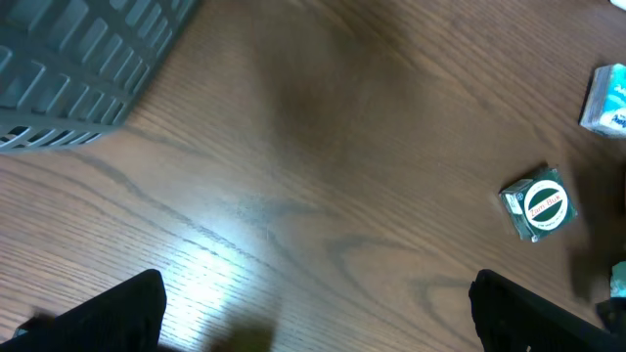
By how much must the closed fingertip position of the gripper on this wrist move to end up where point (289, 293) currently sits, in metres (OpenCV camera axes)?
(-0.027, 0.090, 0.240)

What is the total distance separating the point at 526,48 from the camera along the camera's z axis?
14.67 inches

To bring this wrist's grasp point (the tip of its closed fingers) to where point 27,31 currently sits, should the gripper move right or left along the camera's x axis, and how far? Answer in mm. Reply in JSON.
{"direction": "left", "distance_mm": 123}

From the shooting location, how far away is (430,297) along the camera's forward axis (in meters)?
0.36

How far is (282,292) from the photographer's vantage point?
0.33 metres

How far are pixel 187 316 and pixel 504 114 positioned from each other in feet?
1.36

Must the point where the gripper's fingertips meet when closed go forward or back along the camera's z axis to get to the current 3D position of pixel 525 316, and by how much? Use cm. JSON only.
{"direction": "back", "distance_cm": 2.6}

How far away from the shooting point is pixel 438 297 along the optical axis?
0.36 meters

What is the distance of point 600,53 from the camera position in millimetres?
388

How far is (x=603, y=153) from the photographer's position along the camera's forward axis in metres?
0.39

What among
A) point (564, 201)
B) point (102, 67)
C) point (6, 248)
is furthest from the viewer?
point (564, 201)

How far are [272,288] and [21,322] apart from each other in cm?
23.7

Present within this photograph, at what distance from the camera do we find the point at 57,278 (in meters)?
0.30

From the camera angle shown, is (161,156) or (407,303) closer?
(161,156)

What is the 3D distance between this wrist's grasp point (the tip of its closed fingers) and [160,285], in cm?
4.7

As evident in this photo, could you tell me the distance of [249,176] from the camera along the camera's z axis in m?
0.33

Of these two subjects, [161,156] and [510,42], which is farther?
[510,42]

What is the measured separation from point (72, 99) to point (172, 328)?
0.23 metres

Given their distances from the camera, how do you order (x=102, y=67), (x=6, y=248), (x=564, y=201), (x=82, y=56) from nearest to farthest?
(x=82, y=56) < (x=102, y=67) < (x=6, y=248) < (x=564, y=201)

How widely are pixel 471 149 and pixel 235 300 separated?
31.0 centimetres

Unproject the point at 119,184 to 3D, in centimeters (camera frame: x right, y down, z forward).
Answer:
(-19.1, 0.7, 30.8)

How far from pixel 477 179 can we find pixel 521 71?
139 millimetres

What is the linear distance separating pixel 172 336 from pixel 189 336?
0.02 m

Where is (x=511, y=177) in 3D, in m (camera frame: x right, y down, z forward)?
(0.231, 0.001, 0.372)

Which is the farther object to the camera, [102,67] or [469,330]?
[469,330]

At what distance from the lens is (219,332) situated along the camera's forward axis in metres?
0.33

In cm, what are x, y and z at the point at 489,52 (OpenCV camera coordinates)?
(20.2, -14.4, 36.5)
